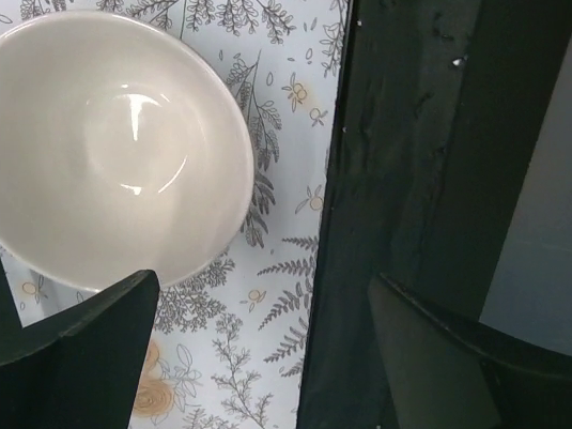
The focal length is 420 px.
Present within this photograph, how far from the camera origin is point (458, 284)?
28.8 cm

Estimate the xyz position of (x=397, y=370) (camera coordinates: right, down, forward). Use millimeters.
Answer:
(32, 45, 120)

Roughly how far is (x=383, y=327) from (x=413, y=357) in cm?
2.7

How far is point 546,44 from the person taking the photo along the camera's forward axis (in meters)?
0.233

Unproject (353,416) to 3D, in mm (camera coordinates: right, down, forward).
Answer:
(53, 160, 326)

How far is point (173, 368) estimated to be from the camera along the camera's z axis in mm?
286

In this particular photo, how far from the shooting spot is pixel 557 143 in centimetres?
25.6

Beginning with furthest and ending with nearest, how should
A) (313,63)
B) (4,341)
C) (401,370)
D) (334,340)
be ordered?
(334,340)
(313,63)
(401,370)
(4,341)

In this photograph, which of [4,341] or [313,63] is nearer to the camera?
[4,341]

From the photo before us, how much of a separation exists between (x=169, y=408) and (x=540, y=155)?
301 mm

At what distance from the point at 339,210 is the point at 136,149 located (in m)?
0.123

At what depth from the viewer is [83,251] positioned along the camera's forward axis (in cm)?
19.3

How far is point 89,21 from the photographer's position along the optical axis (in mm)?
146

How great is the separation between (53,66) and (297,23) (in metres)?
0.116

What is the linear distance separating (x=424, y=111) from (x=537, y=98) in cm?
6.5

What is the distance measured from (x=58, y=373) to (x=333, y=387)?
26.7cm

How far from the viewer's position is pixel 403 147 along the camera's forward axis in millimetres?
247

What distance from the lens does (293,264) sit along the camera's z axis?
26.6 cm

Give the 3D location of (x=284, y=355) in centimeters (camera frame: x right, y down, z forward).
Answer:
(-0.1, 10.0, 29.4)

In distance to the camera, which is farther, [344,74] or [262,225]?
[262,225]

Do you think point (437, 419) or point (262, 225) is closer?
point (437, 419)

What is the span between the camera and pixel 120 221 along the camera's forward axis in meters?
0.218

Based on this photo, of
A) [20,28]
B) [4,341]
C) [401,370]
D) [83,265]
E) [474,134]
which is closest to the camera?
[4,341]
